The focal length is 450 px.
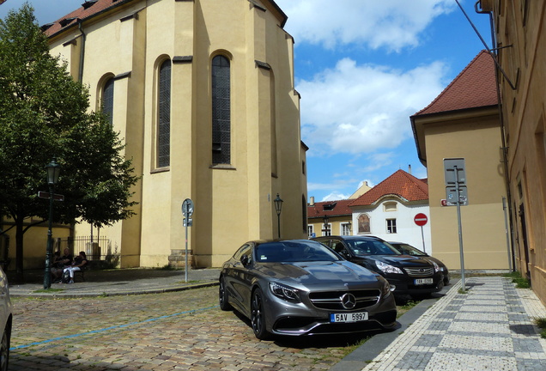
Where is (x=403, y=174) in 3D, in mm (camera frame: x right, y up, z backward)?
(14553, 1193, -50438)

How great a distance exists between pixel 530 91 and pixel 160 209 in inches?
813

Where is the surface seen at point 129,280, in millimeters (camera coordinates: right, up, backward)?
(-5427, -3580, -17125)

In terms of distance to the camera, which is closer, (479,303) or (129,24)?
(479,303)

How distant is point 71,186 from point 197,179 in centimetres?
1006

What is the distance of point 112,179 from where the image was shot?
674 inches

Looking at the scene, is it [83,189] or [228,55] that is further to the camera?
[228,55]

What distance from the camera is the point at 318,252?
789cm

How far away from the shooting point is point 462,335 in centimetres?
600

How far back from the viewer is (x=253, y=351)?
564cm

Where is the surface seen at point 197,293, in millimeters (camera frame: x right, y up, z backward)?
(-2146, -3077, -12961)

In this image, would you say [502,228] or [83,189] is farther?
[502,228]

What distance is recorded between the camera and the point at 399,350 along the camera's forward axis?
526 cm

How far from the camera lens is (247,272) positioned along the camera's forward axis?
7254 millimetres

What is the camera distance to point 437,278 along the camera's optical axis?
10617 mm

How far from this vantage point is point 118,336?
6.66 m

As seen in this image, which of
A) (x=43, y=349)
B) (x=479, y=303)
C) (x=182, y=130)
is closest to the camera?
(x=43, y=349)

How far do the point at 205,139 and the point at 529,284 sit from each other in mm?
18371

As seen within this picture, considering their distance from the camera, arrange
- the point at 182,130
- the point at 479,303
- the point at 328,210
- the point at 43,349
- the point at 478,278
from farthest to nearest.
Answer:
the point at 328,210 → the point at 182,130 → the point at 478,278 → the point at 479,303 → the point at 43,349

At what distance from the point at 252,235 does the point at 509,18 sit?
1735 centimetres

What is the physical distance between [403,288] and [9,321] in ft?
25.9

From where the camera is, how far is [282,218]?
29281 millimetres

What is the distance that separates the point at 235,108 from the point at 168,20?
6605 mm
